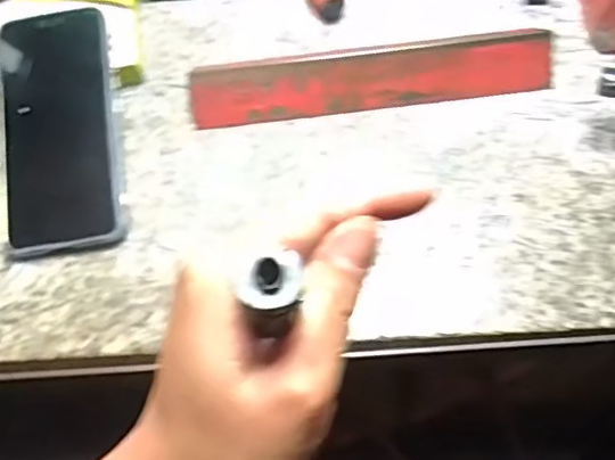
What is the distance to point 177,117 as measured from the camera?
42.7 centimetres

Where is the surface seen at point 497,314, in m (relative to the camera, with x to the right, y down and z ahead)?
(0.105, 0.047, 0.363)

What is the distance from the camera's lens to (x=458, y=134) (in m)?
0.412

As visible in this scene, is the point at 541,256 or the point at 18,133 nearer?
the point at 541,256

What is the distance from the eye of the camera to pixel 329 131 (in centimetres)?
41.9

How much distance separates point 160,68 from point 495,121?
0.740 ft

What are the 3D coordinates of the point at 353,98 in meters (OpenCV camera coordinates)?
(0.030, -0.085, 0.421)

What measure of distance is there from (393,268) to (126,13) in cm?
24.6

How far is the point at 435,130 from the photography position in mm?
415

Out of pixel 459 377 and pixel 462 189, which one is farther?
pixel 459 377

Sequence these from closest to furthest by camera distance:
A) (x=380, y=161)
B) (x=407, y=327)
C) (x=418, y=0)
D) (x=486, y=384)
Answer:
(x=407, y=327), (x=380, y=161), (x=418, y=0), (x=486, y=384)

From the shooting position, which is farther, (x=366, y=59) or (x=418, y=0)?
(x=418, y=0)

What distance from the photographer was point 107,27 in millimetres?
426

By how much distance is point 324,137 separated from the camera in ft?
1.371

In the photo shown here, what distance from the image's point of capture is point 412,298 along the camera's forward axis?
369mm

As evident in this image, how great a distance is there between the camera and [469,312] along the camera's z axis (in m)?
0.363

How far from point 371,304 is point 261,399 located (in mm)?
191

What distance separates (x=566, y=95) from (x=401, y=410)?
25.54 inches

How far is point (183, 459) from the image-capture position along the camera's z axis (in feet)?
0.637

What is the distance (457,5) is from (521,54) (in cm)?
7.6

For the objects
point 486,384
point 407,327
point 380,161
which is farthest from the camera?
point 486,384

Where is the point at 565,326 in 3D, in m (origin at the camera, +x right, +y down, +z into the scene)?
(0.141, 0.053, 0.359)

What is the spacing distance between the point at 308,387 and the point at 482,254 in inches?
8.55
